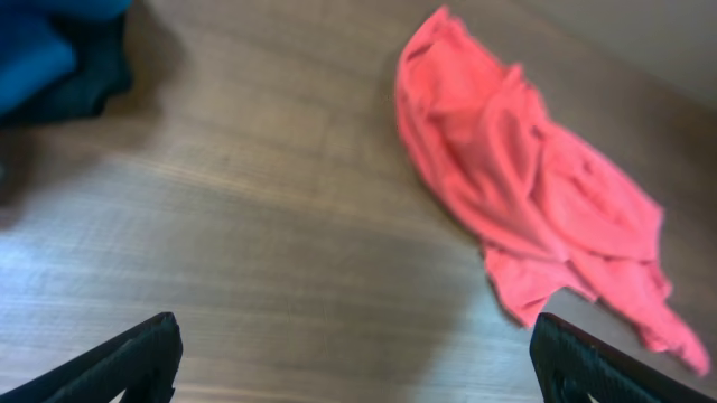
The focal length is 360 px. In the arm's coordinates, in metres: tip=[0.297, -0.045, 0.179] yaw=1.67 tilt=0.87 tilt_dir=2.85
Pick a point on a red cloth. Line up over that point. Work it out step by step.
Red cloth: pixel (561, 216)
Where the gripper would land: (247, 327)
Gap right in the image ≈ 0.316 m
Gap up in the image ≈ 0.116 m
Image right, in the arm's axes = (cos(yaw), sin(yaw)) = (cos(1.67), sin(1.67)) = (-0.099, 0.995)
Image up, in the arm's axes = (-sin(yaw), cos(yaw)) = (-0.995, -0.099)
Move = gap right × image right + gap up × image up = 0.316 × (-0.099, 0.995) + 0.116 × (-0.995, -0.099) = (-0.147, 0.303) m
Target = tip + move = (0.297, -0.045) + (-0.147, 0.303) = (0.150, 0.258) m
Distance to move = √((-0.147)² + 0.303²) = 0.337 m
Lined up before moving (within 0.02 m)? 0.337 ≥ 0.02, so no
